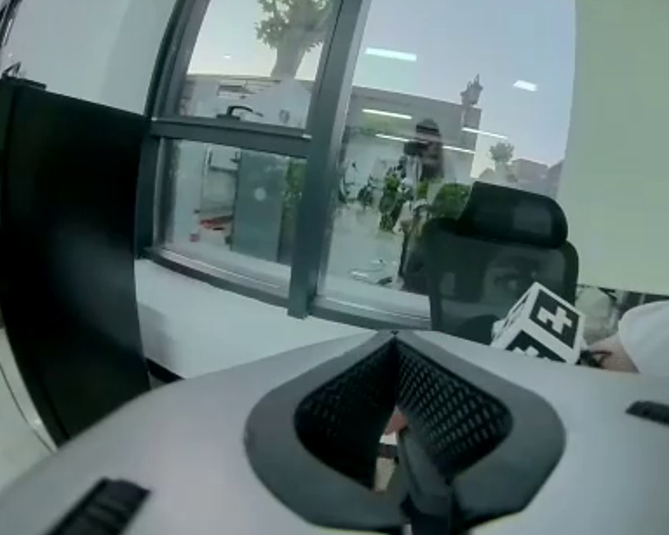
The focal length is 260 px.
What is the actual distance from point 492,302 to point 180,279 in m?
1.314

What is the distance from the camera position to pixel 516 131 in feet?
2.315

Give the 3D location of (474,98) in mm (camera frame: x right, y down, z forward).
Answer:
(489, -594, 718)

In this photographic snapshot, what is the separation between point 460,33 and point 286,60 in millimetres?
714

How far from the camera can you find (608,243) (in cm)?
67.0

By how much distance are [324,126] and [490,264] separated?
2.421 feet

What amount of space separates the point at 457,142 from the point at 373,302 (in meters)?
0.734

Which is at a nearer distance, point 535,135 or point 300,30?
point 535,135

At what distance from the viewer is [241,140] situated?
0.994 meters

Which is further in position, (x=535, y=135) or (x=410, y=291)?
(x=410, y=291)

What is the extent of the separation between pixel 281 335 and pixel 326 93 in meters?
0.916

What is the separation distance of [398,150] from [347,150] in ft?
0.648

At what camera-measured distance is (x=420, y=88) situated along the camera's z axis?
2.527 feet

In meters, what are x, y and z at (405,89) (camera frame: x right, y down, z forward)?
(0.239, -0.645, 0.791)

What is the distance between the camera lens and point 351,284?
1.139m

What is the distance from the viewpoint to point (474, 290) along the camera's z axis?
67.8 centimetres

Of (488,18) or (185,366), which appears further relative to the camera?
(185,366)

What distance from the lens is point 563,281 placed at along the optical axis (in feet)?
2.114

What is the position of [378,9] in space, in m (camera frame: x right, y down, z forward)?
(0.124, -0.982, 0.701)

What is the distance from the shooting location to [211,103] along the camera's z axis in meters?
1.040

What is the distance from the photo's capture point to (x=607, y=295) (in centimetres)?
98.1
